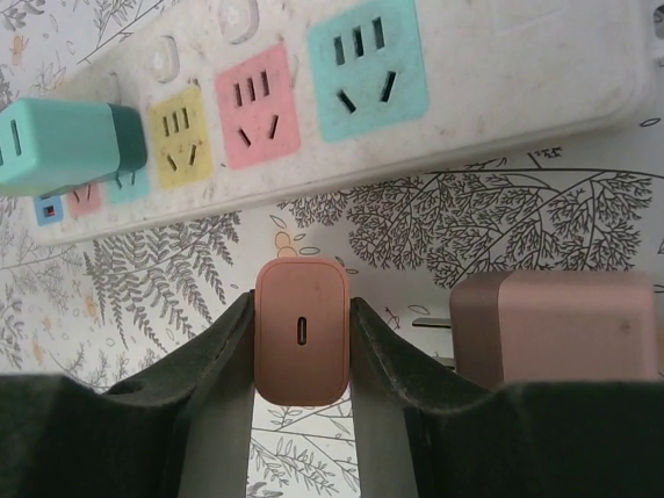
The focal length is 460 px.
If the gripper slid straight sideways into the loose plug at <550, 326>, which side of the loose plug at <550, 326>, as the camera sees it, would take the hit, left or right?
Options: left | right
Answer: left
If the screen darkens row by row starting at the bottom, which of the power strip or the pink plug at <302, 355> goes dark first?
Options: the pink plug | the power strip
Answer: the pink plug
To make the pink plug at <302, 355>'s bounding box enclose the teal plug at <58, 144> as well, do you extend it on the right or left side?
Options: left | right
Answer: left
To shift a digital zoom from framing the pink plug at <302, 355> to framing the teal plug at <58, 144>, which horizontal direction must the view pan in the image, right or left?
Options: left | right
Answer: left
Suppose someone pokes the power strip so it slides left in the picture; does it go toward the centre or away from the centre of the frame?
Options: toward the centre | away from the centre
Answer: toward the centre
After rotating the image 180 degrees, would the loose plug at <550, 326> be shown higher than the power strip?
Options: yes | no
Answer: yes
